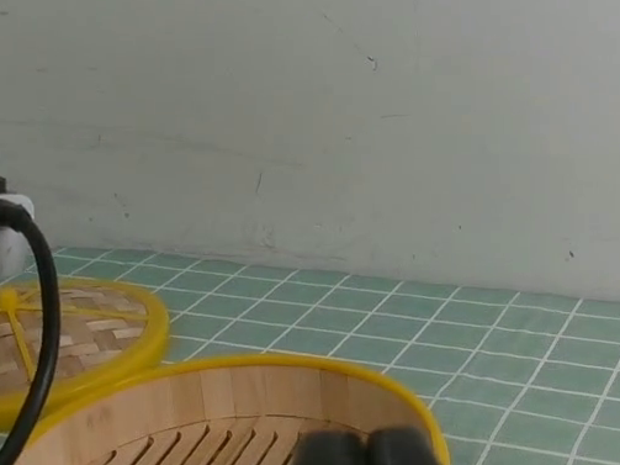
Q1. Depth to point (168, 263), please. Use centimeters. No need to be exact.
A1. It's about 103 cm away.

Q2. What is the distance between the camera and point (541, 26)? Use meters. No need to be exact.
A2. About 0.81 m.

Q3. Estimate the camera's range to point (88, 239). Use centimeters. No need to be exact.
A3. Roughly 108 cm from the viewpoint.

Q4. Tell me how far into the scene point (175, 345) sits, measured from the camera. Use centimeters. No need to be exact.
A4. It's about 85 cm away.

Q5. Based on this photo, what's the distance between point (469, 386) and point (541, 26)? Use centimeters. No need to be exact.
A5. 27 cm or so.

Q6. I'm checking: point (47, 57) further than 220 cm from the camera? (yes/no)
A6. no

